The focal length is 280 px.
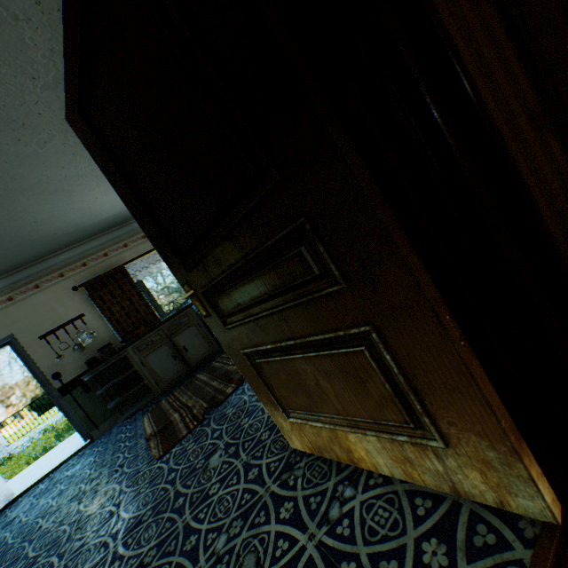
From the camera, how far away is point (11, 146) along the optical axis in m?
2.64

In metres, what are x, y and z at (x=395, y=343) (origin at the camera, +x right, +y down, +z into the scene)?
(0.33, 0.18, 0.84)

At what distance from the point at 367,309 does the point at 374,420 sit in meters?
0.51

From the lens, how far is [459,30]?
815mm

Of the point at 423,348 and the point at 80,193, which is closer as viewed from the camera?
the point at 423,348

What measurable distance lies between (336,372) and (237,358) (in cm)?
72

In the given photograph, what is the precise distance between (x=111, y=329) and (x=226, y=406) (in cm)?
370

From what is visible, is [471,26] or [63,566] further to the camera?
[63,566]

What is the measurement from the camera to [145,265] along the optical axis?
601 centimetres

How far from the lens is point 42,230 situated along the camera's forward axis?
4.22 meters

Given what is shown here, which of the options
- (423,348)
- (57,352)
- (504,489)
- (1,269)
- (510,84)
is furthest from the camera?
(57,352)

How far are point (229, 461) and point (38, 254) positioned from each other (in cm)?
503

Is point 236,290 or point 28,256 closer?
point 236,290

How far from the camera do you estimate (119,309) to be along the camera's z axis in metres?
5.47

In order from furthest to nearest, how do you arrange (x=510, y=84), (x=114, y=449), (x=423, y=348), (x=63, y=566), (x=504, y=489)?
(x=114, y=449), (x=63, y=566), (x=510, y=84), (x=504, y=489), (x=423, y=348)

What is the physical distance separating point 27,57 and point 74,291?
13.8 ft

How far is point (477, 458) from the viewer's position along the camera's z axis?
859 mm

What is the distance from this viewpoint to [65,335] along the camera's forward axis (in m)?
5.10

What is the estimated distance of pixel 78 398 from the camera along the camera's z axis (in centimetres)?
503

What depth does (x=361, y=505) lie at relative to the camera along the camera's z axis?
117cm

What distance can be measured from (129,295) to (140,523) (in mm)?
4398

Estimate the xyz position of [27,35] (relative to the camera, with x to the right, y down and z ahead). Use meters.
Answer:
(-1.75, -1.69, 1.93)

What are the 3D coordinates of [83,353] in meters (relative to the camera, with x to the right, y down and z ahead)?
(-3.65, 1.27, 5.18)
